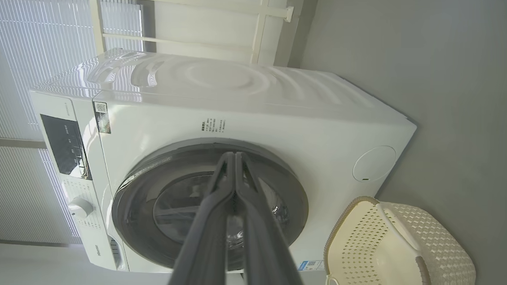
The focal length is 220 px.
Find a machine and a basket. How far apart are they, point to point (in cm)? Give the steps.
Machine: pixel (256, 110), depth ≈ 43.6 cm
Basket: pixel (391, 245), depth ≈ 52.3 cm
Offset across the image ≈ 47.8 cm
Depth offset = 52.3 − 43.6 = 8.7 cm
Straight-line distance = √(offset across the image² + depth offset²) = √(47.8² + 8.7²) = 48.6 cm
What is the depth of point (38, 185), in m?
1.61
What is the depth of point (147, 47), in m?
1.16
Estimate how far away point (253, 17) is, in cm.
111.4
